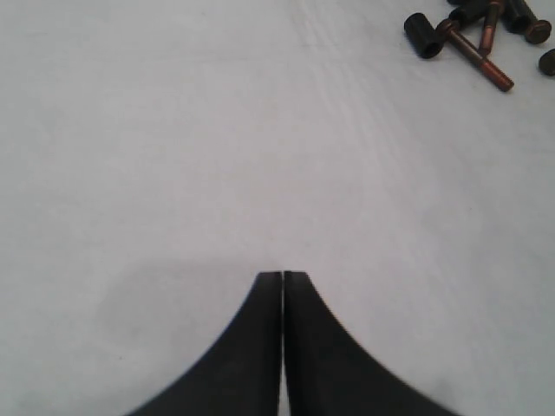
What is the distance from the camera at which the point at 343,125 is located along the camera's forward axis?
0.927 ft

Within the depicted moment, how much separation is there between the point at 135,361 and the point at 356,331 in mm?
102

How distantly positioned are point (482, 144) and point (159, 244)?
0.710 feet

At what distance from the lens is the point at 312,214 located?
243 millimetres

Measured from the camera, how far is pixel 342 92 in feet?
0.984

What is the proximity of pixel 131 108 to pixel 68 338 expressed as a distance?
0.473 feet

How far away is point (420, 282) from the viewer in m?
0.226

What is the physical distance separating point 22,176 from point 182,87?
4.41 inches

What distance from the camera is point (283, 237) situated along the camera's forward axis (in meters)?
0.233

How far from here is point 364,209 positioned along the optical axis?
248 mm

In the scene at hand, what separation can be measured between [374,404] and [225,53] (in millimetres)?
289

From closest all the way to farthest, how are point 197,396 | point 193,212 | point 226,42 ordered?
point 197,396, point 193,212, point 226,42

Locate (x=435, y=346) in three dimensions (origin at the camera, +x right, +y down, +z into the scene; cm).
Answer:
(7.6, 7.6, 20.8)

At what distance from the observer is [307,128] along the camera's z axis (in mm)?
278

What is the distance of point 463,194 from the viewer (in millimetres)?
262

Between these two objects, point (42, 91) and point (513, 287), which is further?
point (42, 91)

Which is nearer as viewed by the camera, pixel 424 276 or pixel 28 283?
pixel 28 283

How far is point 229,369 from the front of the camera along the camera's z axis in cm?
7.1

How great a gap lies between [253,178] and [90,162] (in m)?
0.094

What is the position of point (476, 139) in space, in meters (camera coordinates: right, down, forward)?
(0.134, -0.034, 0.291)

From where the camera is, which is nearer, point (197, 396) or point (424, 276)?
point (197, 396)

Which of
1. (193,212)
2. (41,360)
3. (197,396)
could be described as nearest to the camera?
(197,396)

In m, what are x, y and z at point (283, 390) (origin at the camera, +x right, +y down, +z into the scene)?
(0.002, 0.087, 0.187)
